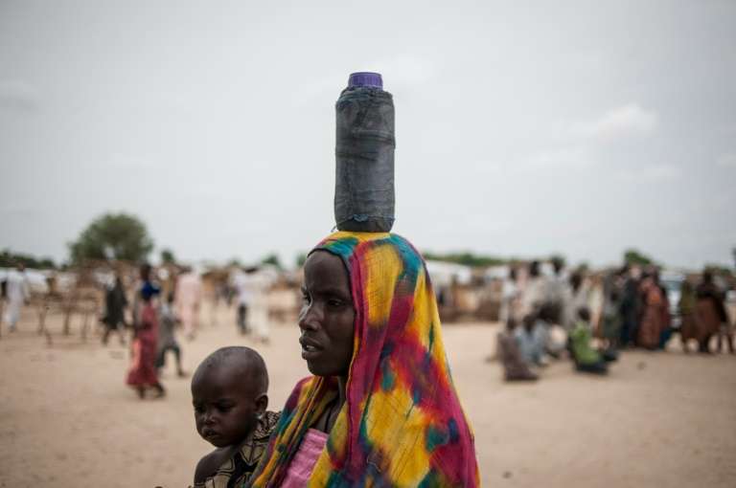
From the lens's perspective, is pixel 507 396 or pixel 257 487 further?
pixel 507 396

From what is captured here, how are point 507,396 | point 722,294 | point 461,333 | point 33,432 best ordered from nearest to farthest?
point 33,432 < point 507,396 < point 722,294 < point 461,333

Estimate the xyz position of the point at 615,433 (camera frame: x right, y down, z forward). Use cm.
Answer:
(311, 239, 606)

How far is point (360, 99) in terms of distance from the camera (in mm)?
1707

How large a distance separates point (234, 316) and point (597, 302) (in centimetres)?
1588

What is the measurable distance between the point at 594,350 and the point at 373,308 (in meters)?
9.84

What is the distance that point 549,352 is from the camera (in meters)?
11.1

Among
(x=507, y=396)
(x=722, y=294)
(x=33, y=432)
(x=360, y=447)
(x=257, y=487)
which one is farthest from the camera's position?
(x=722, y=294)

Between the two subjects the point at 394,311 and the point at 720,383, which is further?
the point at 720,383

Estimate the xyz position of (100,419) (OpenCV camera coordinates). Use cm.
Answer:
(-344, 226, 619)

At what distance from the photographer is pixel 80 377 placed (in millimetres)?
8312

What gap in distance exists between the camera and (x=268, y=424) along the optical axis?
207 cm

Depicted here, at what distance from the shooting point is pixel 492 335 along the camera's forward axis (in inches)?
635

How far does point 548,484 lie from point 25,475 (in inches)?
176

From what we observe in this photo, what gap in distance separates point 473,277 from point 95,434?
2411cm

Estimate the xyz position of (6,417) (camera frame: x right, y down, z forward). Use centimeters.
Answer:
(-292, 140, 389)

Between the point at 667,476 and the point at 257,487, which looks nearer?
the point at 257,487

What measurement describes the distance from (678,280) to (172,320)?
695 inches

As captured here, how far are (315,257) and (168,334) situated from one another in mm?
8011

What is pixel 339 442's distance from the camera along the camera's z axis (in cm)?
149

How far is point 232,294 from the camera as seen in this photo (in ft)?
95.2

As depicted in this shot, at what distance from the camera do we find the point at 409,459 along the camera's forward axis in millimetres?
1457

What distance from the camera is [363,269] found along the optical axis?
5.07 ft
